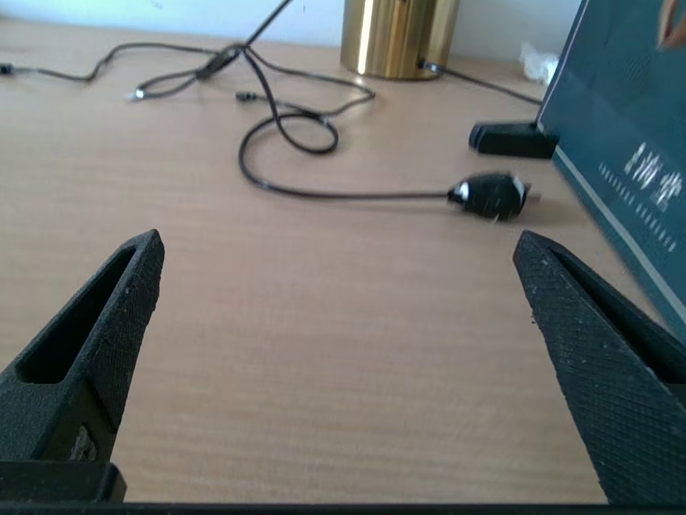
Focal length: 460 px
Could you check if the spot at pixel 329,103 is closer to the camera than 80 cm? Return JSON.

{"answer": true}

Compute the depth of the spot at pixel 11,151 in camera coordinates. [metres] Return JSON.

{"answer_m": 0.293}

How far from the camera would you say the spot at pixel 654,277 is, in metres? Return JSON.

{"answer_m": 0.241}

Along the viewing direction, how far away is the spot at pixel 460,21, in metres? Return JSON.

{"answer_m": 0.544}

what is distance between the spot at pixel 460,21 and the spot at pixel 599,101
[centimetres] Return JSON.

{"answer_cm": 29.4}

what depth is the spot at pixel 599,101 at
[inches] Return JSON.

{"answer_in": 12.1}

